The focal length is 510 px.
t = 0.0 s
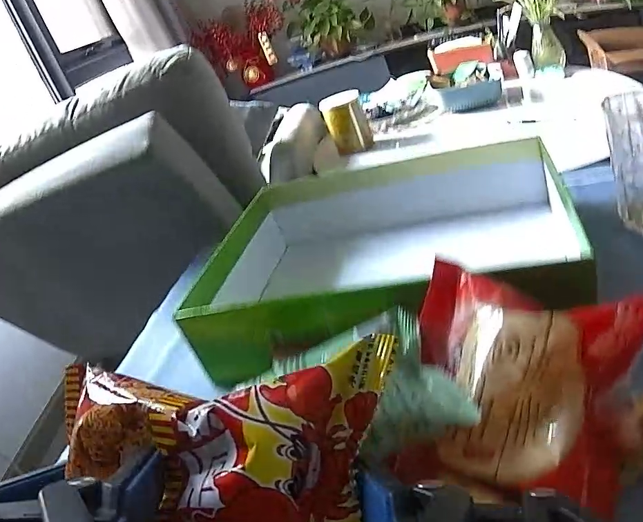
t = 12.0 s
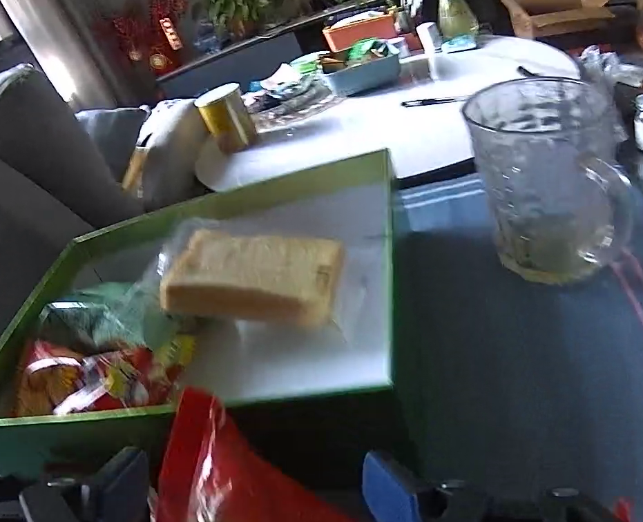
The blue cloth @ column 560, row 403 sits 21.6 cm from the camera.
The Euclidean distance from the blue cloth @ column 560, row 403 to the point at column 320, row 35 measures 222.9 cm.
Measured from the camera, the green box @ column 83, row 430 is 21.4 cm away.
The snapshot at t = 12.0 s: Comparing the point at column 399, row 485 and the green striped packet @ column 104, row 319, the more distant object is the green striped packet @ column 104, row 319.
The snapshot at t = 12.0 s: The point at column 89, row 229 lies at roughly 63.6 cm from the camera.
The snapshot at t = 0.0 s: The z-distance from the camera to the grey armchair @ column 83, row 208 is 61.6 cm.
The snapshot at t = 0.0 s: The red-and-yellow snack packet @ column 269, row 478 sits 11.5 cm from the camera.
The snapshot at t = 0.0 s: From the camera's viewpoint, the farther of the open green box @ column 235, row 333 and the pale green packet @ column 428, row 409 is the open green box.
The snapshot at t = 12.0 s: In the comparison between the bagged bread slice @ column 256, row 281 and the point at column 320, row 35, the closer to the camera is the bagged bread slice @ column 256, row 281.
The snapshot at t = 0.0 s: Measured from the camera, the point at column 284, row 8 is 231.4 cm away.
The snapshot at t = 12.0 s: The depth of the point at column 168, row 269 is 32.1 cm.
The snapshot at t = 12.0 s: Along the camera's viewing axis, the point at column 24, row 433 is 22.7 cm out.
